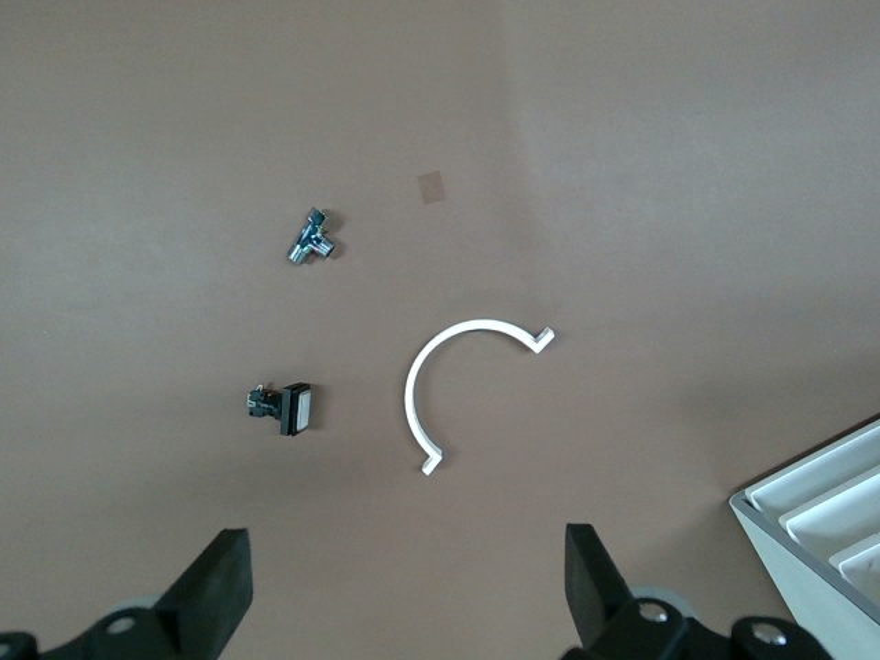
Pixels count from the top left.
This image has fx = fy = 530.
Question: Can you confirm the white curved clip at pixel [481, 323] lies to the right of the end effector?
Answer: yes

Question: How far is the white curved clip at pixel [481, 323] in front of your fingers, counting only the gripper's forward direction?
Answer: 0.393 m

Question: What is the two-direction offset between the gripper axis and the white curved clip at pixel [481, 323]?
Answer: right: 0.048 m, up: 0.041 m

